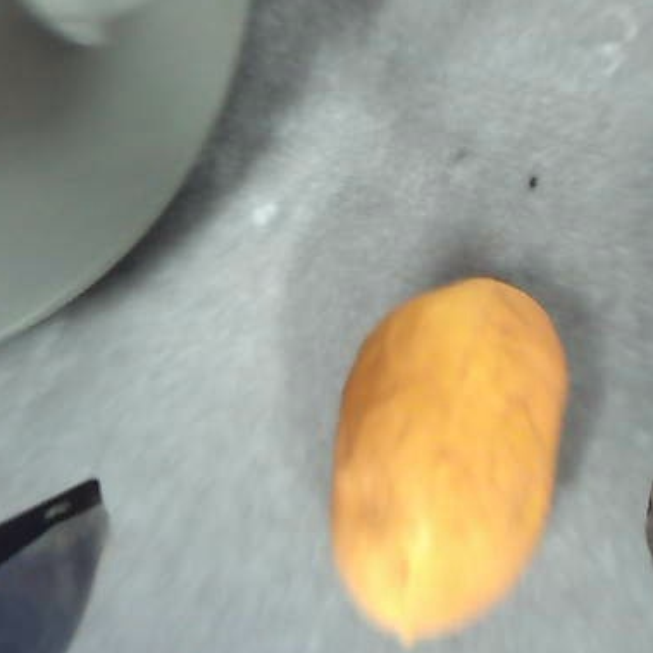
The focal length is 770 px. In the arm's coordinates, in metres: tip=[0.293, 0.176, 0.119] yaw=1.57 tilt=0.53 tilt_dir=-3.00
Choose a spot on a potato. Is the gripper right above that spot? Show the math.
Potato: pixel (452, 453)
Going straight down, the gripper lands at: (394, 493)
Gap right in the image ≈ 0.013 m
Gap up in the image ≈ 0.009 m
Image right, in the arm's axes = (cos(yaw), sin(yaw)) = (cos(1.57), sin(1.57)) = (0.001, 1.000)
Image up, in the arm's axes = (-sin(yaw), cos(yaw)) = (-1.000, 0.001)
Move = gap right · image right + gap up · image up = 0.013 · (0.001, 1.000) + 0.009 · (-1.000, 0.001) = (-0.009, 0.013) m
New position = tip + move = (0.293, 0.176) + (-0.009, 0.013) = (0.284, 0.189) m
Length of the move = √((-0.009)² + 0.013²) = 0.016 m
Lined up (within 0.02 m)? 0.016 < 0.02, so yes
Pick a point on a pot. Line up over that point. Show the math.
Pot: pixel (24, 147)
Going straight down, the gripper lands at: (394, 493)
Gap right in the image ≈ -0.076 m
Gap up in the image ≈ 0.071 m
Image right, in the arm's axes = (cos(yaw), sin(yaw)) = (cos(1.57), sin(1.57)) = (0.001, 1.000)
Image up, in the arm's axes = (-sin(yaw), cos(yaw)) = (-1.000, 0.001)
Move = gap right · image right + gap up · image up = -0.076 · (0.001, 1.000) + 0.071 · (-1.000, 0.001) = (-0.071, -0.076) m
New position = tip + move = (0.293, 0.176) + (-0.071, -0.076) = (0.222, 0.100) m
Length of the move = √((-0.071)² + (-0.076)²) = 0.104 m
Lined up already (within 0.02 m)? 0.104 ≥ 0.02, so no
